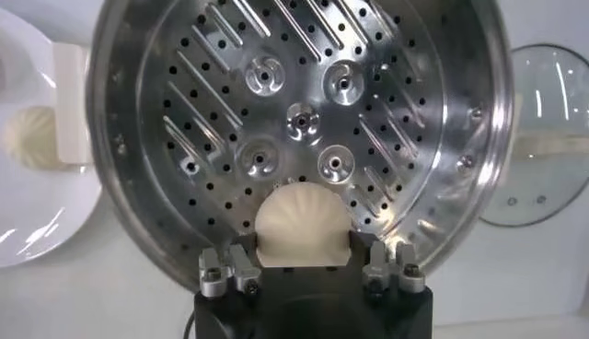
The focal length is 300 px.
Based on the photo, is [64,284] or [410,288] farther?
[64,284]

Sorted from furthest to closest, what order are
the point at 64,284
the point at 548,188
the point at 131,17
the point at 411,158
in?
the point at 548,188
the point at 64,284
the point at 411,158
the point at 131,17

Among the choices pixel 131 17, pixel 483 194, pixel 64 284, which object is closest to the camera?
pixel 131 17

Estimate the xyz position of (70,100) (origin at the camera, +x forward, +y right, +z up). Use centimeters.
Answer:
(20.8, -15.6, 5.1)

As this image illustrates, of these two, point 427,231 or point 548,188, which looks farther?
point 548,188

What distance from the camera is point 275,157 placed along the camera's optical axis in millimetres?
284

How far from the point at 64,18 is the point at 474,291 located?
29.06 inches

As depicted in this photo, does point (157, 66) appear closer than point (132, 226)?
No

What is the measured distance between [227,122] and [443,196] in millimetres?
207

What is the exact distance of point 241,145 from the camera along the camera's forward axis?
0.910 ft

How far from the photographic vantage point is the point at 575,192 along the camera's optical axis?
0.52 meters

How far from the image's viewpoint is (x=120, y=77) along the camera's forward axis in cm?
21.2

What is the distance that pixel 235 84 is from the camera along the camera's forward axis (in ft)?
0.87

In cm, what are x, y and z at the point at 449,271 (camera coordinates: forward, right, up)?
(52.2, 26.5, -16.7)

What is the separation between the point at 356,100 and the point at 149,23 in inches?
7.16

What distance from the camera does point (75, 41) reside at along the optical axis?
36.8 centimetres

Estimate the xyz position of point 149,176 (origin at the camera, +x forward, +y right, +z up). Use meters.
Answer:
(0.258, -0.125, -0.001)

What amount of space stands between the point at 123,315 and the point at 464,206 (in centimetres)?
47.9

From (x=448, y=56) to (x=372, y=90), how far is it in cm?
7.5

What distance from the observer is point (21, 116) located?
347 millimetres

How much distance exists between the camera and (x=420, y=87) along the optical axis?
290mm

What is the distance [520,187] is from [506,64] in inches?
14.48

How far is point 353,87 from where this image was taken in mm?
281
